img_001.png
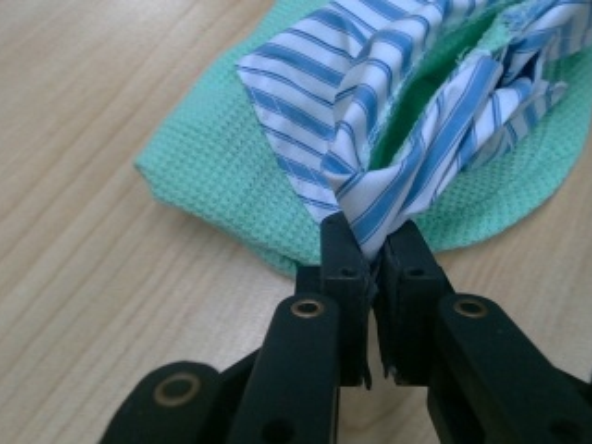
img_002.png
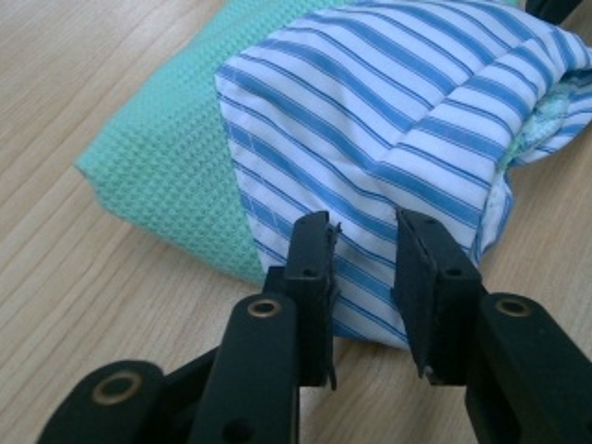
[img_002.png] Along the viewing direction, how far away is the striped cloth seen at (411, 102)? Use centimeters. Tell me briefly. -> About 9.9 cm.
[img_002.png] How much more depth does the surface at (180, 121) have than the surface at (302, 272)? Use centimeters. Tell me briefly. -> by 3.0 cm
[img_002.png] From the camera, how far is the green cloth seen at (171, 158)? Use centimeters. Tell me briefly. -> I'd say 10.6 cm.
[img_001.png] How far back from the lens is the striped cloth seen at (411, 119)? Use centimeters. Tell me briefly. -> The depth is 9.3 cm.
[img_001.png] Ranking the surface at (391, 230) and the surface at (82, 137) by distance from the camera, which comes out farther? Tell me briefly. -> I think the surface at (82, 137).
